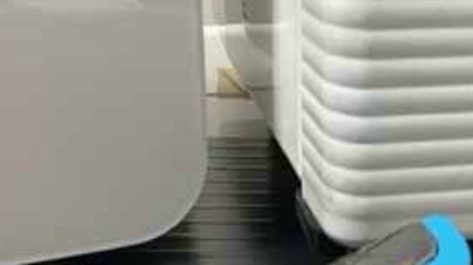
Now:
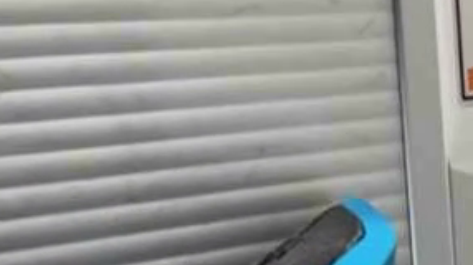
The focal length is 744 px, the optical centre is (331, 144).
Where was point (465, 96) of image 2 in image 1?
out of view
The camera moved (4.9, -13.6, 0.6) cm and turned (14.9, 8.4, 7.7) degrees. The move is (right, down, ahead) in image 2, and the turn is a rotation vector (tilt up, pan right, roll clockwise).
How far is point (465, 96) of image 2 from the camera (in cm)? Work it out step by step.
Match in image 1: out of view, so can't triangulate
Depth ~ 20.4 cm
